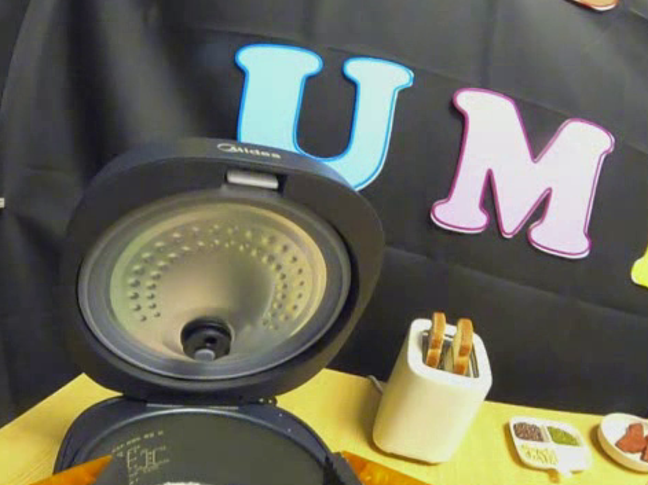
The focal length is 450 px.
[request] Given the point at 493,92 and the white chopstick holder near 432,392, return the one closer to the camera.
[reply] the white chopstick holder near 432,392
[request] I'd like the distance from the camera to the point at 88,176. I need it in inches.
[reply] 31.4 inches
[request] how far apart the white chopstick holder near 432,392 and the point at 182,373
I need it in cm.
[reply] 33.9 centimeters
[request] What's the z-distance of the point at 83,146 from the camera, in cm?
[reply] 79.6 centimeters
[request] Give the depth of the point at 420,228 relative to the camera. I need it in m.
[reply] 0.810 meters
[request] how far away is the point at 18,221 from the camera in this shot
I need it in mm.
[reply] 772 millimeters
